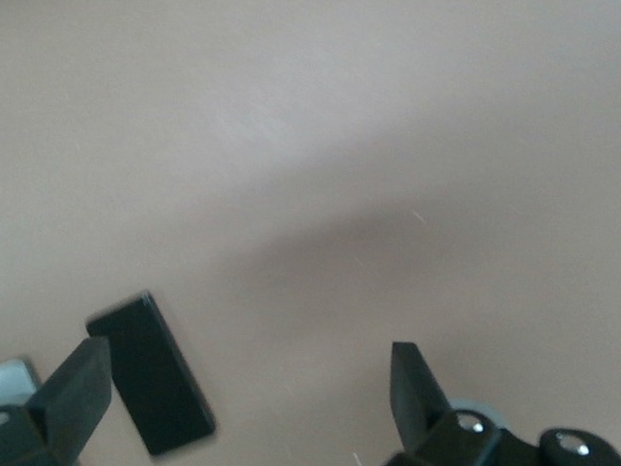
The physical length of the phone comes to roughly 15.2 cm.
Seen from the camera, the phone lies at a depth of 46.8 cm.
